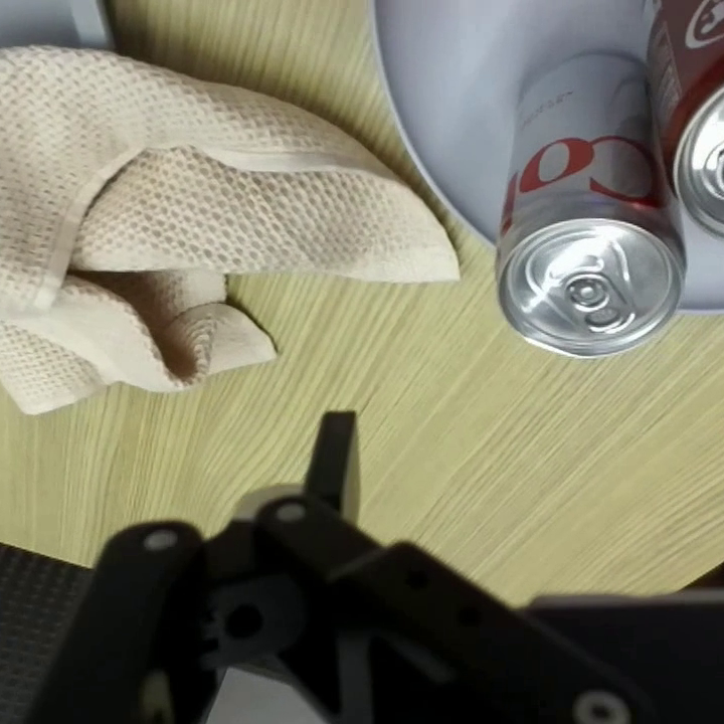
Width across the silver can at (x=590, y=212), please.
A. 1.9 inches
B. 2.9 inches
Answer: A. 1.9 inches
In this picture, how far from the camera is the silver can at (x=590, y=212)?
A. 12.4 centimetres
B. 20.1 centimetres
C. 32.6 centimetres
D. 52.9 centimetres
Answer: B. 20.1 centimetres
